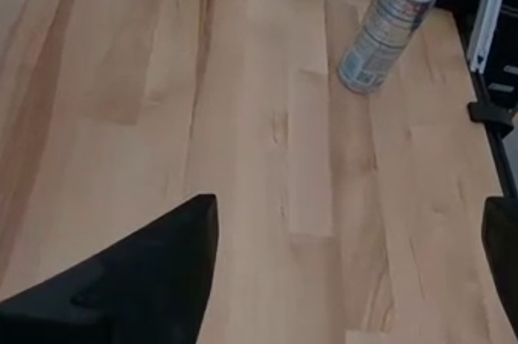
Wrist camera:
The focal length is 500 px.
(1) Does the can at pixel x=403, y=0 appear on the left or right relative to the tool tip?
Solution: right
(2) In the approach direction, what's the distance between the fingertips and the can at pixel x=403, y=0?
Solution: around 369 millimeters
